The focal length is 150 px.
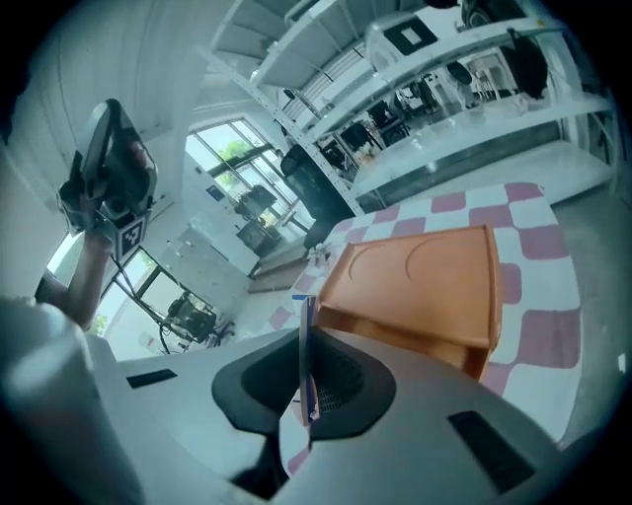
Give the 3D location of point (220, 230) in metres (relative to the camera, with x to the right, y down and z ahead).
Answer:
(-2.161, -0.522, 3.082)

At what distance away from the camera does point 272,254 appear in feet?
9.784

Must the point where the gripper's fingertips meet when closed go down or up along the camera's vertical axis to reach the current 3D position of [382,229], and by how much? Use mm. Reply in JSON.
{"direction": "up", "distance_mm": 120}

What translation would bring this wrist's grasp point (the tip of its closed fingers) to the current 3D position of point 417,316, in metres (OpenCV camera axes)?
(0.121, 0.017, 0.034)

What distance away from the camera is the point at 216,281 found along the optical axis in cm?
260.8

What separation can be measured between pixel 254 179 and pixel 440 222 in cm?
509.2

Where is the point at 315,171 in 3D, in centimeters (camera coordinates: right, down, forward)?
(0.5, -75.1, 126.8)

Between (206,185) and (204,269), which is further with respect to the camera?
(206,185)

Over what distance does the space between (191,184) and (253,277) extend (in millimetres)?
2782

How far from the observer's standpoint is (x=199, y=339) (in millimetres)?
1812

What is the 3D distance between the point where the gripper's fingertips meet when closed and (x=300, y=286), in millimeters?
391

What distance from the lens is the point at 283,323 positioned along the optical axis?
1.332 feet

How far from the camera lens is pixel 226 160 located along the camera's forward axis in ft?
12.082

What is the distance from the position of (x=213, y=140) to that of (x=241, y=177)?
161.2 centimetres

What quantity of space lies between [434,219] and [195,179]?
4560mm

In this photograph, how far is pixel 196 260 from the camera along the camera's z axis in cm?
243.3

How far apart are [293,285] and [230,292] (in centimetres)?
280.9

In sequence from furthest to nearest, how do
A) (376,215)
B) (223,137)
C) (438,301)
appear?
(223,137) > (376,215) > (438,301)

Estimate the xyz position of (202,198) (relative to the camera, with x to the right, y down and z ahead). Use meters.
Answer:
(-2.705, -1.314, 3.001)

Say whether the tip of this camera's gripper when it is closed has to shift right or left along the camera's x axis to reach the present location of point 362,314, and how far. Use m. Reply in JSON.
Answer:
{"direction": "right", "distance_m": 0.073}

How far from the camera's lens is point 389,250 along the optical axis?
232 mm

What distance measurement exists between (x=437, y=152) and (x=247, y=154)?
5.416 metres

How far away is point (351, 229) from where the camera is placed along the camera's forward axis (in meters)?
0.521

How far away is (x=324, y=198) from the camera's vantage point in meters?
1.391

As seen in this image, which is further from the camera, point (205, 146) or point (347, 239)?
point (205, 146)

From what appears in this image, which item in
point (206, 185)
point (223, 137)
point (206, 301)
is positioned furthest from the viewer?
point (223, 137)

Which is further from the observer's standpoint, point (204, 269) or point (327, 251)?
point (204, 269)
